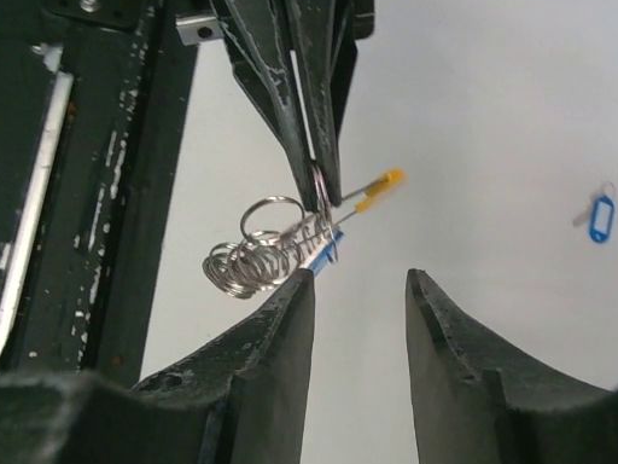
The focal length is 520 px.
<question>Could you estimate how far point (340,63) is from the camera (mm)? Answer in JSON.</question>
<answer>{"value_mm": 202}</answer>
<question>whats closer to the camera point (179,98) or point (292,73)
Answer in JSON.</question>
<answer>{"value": "point (292,73)"}</answer>
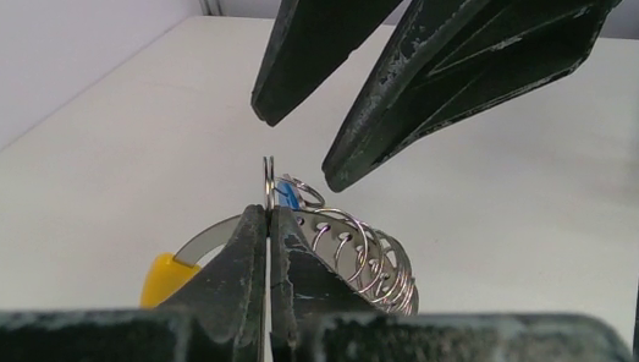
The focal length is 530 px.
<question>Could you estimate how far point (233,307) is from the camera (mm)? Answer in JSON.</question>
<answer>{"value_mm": 80}</answer>
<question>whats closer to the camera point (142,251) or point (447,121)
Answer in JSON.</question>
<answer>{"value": "point (447,121)"}</answer>
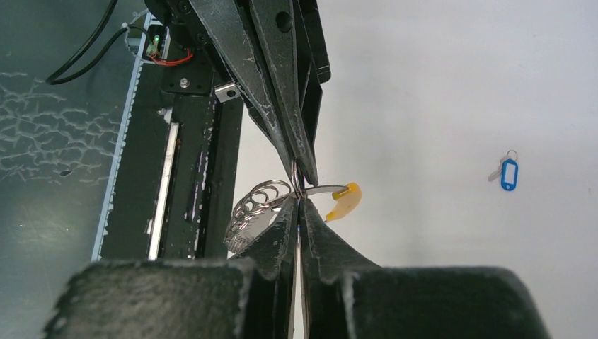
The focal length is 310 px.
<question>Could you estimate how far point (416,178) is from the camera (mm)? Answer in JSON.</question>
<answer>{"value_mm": 435}</answer>
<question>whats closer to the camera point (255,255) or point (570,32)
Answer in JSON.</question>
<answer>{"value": "point (255,255)"}</answer>
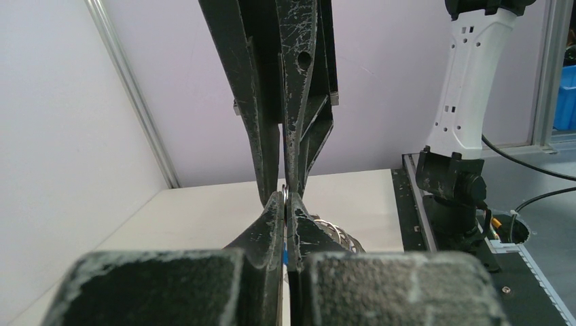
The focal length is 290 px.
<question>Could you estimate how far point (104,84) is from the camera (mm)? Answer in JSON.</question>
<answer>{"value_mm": 769}</answer>
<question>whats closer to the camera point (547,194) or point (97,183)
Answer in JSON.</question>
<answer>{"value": "point (547,194)"}</answer>
